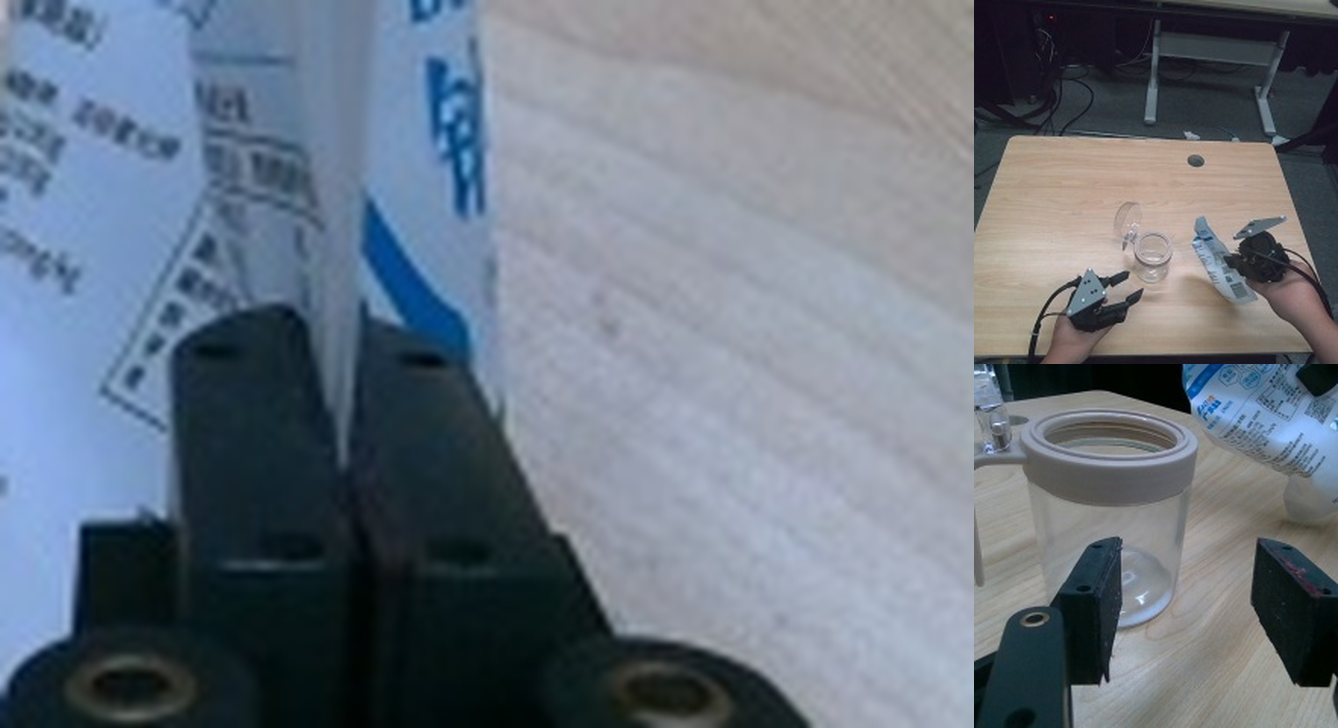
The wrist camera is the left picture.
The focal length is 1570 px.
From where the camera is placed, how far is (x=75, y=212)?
11.8 centimetres

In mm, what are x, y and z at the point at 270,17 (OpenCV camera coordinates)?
(-14, -22, 97)

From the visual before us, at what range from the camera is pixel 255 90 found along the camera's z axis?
0.099 meters

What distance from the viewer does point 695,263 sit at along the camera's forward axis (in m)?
0.235

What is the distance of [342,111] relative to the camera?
3.72 inches

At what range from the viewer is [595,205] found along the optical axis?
0.234 meters

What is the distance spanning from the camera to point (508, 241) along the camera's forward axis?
0.753ft

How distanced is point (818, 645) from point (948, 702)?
0.061ft

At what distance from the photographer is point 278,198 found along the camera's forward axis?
10.2cm

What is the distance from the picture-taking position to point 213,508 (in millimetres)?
83

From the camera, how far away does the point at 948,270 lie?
24.2 cm

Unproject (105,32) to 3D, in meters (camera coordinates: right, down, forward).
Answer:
(-0.030, -0.026, 0.118)

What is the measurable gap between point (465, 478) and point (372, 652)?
0.042 feet

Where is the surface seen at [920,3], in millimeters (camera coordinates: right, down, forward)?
(63, -54, 254)
